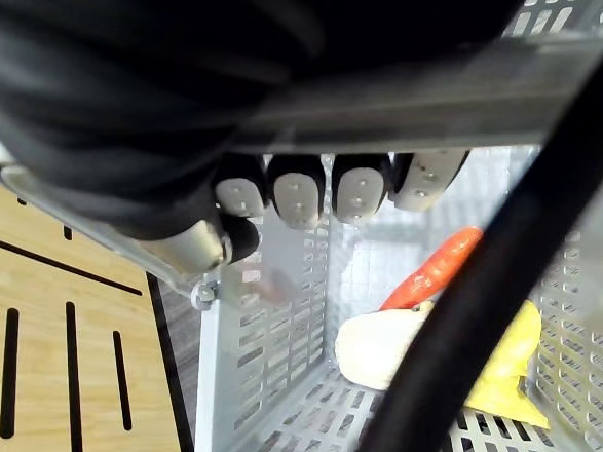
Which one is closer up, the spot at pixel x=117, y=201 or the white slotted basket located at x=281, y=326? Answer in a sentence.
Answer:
Looking at the spot at pixel x=117, y=201 and the white slotted basket located at x=281, y=326, what sits nearer the lens is the spot at pixel x=117, y=201.
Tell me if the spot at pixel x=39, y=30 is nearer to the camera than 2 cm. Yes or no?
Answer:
No
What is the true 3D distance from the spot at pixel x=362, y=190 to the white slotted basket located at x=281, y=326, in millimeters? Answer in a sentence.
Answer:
The spot at pixel x=362, y=190 and the white slotted basket located at x=281, y=326 sit about 206 mm from each other.
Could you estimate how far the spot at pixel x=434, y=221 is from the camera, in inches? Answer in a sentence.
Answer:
From the lens, the spot at pixel x=434, y=221 is about 12.5 in away.
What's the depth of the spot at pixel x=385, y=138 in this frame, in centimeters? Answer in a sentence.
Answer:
The depth of the spot at pixel x=385, y=138 is 6.7 cm.
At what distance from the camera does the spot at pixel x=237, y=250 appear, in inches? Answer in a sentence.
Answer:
The camera sees the spot at pixel x=237, y=250 at a depth of 4.5 in.
